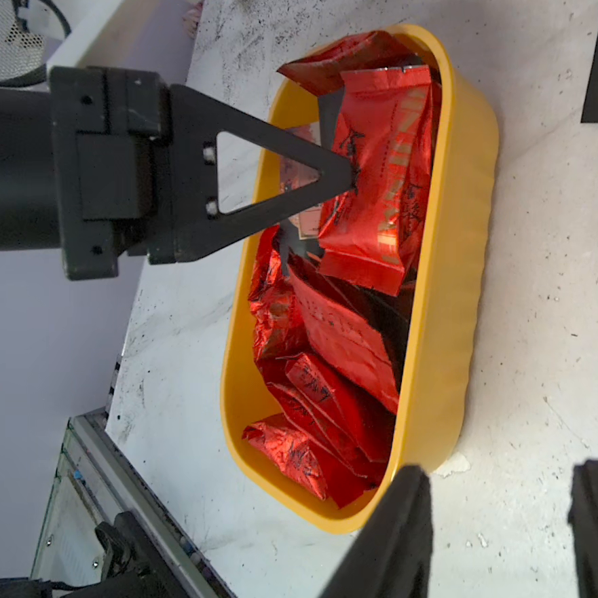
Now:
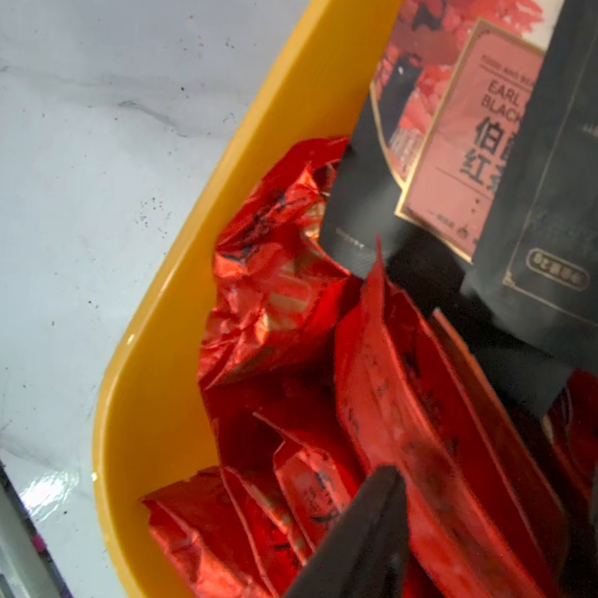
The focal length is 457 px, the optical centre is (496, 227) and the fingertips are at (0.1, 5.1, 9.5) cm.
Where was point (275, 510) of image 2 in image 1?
[289, 388]
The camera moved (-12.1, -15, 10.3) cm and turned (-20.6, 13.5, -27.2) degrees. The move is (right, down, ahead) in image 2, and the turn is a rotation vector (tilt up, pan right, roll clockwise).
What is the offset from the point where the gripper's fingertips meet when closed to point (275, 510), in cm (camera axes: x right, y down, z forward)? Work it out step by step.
Same point in image 1: (289, 388)
Lens distortion: small
Without the rotation = (289, 388) rotated by (20.6, -13.5, 27.2) degrees = (130, 81)
Shift in y = 81 - 510 = -429 px
Pixels from centre = 81 - 227 = -146 px
Depth = (focal length × move down - pixels from centre × move ahead) / shift = (457 × (-15) - (-146) × 10.3) / (-429) = (-6855 - (-1503.8)) / (-429) = -5351.2 / (-429) = 12.5 cm
Right of the camera ≈ -6.1 cm
Down from the camera ≈ 7.2 cm
From the fingertips = (right, down, depth) - fingertips = (-6.1, 7.2, 12.5) - (0.1, 5.1, 9.5) = (-6.2, 2.1, 3.0) cm
Between the fingers? no
